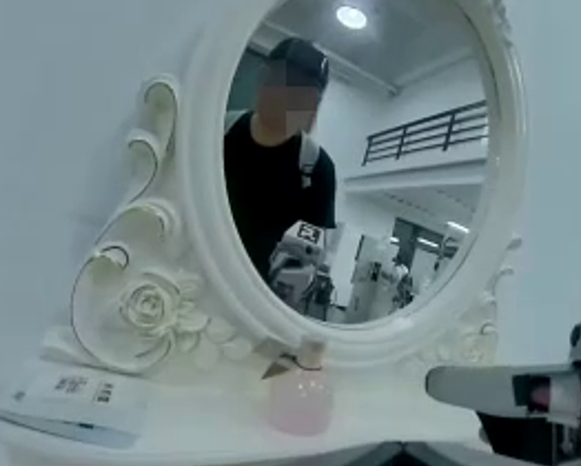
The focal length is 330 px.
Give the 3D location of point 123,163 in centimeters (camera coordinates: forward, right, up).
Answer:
(36.3, -18.0, 7.5)

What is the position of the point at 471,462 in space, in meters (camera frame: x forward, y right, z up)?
(0.072, 0.048, -0.066)

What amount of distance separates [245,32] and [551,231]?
67.7 centimetres

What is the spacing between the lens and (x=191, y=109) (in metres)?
0.361

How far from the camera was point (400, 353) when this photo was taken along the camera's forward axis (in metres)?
0.460

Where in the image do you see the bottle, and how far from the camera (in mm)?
[300, 398], 339 mm

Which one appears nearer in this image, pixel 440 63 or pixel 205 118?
pixel 205 118

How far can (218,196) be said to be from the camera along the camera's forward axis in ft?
1.233

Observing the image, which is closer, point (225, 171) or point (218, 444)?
point (218, 444)

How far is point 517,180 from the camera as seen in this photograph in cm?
50.2

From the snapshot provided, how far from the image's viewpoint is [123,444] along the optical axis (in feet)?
0.836

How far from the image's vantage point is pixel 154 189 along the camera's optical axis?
363 mm

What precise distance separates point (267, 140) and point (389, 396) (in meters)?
0.406

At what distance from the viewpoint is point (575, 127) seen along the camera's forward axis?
1.949 feet

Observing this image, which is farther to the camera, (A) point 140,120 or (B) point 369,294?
(B) point 369,294

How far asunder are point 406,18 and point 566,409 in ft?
1.823

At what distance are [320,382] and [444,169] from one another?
0.392 m

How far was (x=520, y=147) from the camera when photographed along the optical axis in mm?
498
